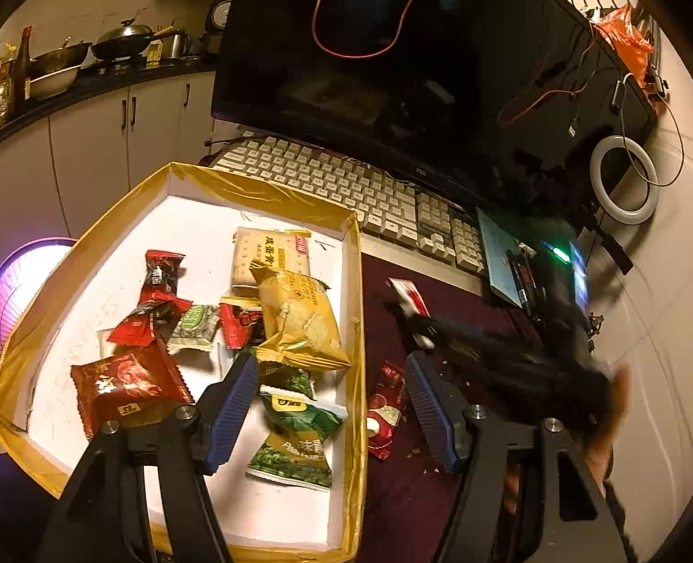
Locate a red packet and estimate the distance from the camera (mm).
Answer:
[386, 408], 182 mm

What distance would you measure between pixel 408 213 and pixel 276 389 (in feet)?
0.976

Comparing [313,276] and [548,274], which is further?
[313,276]

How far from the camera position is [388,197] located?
376mm

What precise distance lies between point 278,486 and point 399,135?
42.6 centimetres

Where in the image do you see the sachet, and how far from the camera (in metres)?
(408, 295), 0.255 metres

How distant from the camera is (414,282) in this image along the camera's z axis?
314 mm

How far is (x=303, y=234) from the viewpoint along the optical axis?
0.267 metres

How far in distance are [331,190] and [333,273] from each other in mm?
126

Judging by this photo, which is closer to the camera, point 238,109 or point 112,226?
point 112,226

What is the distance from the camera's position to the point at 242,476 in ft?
0.402

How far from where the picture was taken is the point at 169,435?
0.057 metres

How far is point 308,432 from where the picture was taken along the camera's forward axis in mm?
128

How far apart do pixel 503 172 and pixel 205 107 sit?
5.024 feet

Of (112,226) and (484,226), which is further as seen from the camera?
(484,226)

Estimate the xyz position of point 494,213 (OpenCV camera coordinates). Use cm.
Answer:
(26.2, -12.0, 42.9)

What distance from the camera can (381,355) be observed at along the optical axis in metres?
0.227

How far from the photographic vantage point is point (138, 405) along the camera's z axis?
0.324 ft

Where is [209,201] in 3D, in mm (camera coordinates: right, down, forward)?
(-152, -90, 273)
